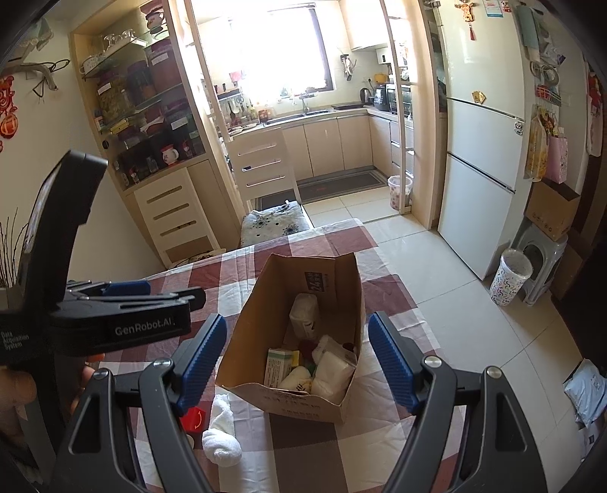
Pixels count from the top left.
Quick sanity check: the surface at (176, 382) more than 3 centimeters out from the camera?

Yes.

